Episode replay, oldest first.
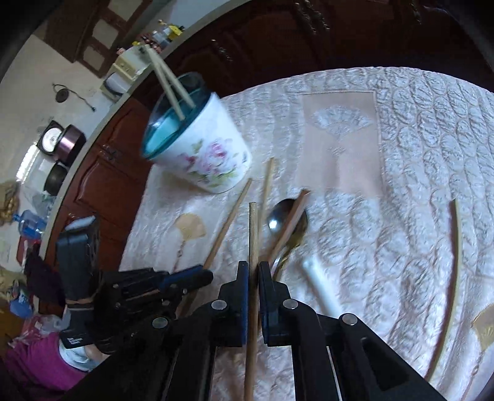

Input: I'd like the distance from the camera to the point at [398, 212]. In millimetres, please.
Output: ~131 mm
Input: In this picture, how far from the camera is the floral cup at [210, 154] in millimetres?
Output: ~203 mm
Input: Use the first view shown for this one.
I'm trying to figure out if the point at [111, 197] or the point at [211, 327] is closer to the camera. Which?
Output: the point at [211, 327]
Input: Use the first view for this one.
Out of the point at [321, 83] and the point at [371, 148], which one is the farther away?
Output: the point at [321, 83]
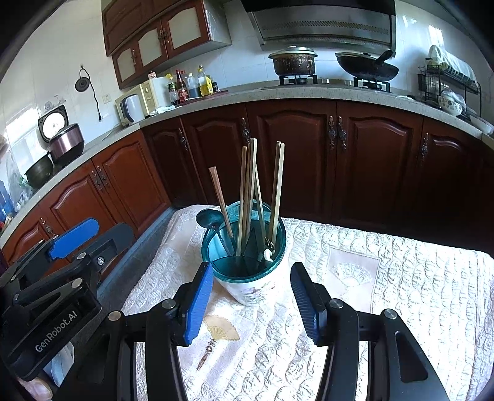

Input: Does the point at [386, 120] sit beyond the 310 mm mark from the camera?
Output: yes
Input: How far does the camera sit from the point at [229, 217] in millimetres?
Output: ~278 mm
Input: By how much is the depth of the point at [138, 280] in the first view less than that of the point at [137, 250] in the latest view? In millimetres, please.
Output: 1054 mm
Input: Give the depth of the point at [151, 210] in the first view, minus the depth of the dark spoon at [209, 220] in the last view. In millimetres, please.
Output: 103 mm
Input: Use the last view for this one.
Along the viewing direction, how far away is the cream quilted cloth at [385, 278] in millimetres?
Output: ~266 mm
